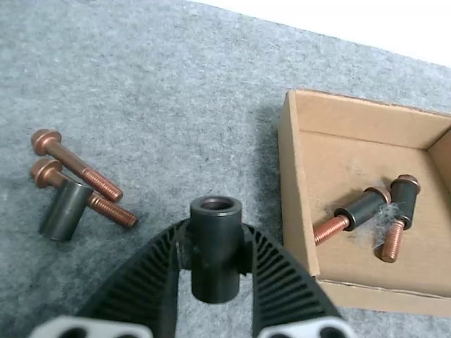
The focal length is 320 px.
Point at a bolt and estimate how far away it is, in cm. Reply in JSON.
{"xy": [46, 141], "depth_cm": 21.3}
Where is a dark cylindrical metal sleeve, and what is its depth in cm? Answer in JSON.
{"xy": [215, 229], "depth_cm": 11.0}
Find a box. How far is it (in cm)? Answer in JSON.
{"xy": [343, 144], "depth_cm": 27.8}
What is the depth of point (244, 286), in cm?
18.6
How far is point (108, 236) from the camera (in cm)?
19.1
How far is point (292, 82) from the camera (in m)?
0.328
